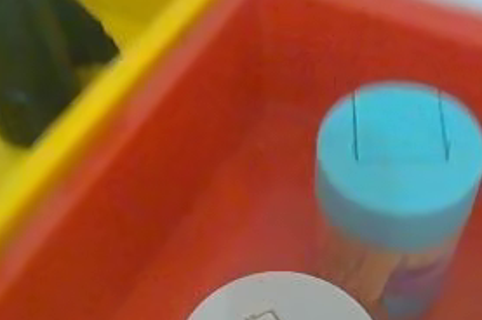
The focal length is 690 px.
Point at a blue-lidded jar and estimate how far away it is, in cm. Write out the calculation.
Position in the image: (401, 146)
Endpoints: (315, 175), (464, 224)
Apparent span = √((464 - 315)² + (224 - 175)²) = 157 px
True span ≈ 4.6 cm
Distance from the camera = focal length × true span / apparent span = 690 × 4.6 / 157 = 20.2 cm
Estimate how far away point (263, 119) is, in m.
0.315
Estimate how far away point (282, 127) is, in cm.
31.3
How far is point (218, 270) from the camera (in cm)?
27.9
